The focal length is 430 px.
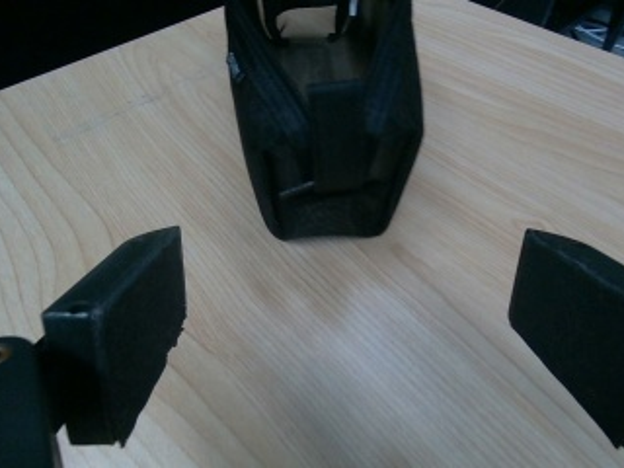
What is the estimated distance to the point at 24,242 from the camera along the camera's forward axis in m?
0.201

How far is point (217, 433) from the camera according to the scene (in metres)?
0.147

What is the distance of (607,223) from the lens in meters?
0.207

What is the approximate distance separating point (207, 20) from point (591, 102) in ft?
0.961

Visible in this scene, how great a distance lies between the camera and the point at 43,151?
245 millimetres

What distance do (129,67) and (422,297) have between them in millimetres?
262

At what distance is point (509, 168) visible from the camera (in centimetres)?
23.2

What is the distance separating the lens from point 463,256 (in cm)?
19.5

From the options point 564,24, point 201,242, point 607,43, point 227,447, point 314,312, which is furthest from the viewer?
point 564,24

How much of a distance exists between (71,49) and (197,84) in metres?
0.182

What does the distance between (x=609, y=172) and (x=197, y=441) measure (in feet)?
0.792

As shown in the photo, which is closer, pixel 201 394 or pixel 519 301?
pixel 519 301

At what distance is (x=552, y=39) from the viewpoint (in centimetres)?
32.3

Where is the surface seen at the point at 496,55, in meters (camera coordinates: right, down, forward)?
(0.134, -0.130, 0.309)

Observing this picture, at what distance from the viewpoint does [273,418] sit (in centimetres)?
15.1

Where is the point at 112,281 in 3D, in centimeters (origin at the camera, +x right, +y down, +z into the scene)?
(-3.3, 0.8, 7.0)

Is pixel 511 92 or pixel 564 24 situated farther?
pixel 564 24

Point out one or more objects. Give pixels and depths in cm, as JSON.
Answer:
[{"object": "case", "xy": [324, 125], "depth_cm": 14.5}]
